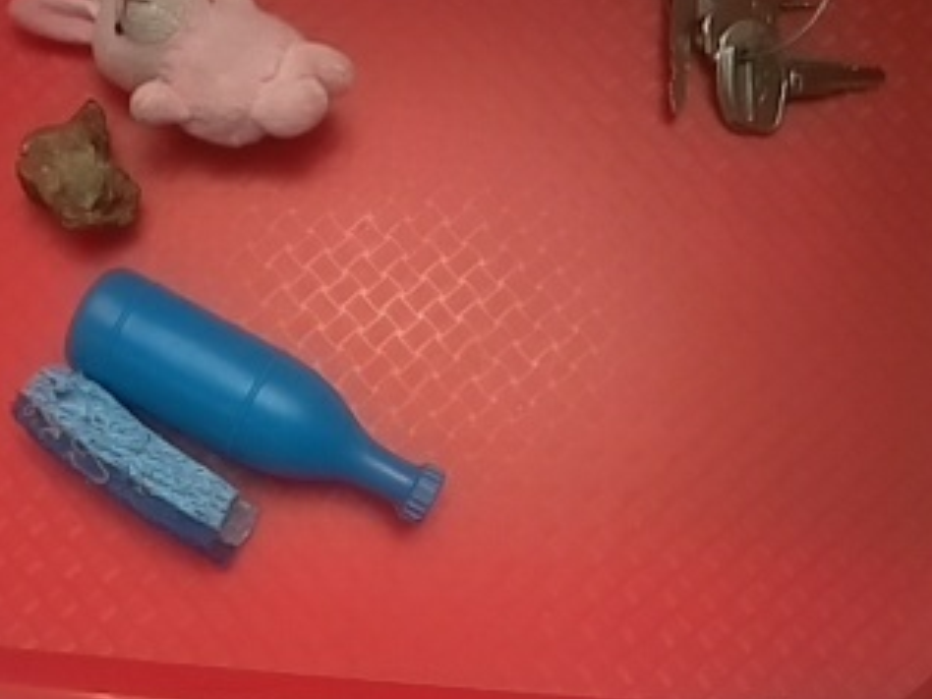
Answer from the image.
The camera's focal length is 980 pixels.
how far away is the bunny from the camera in this shot
Give it in m. Use a full sentence.
Answer: The distance between the lens and the bunny is 0.271 m.
For a 0.014 m opening, is the rock narrow enough?
Answer: No.
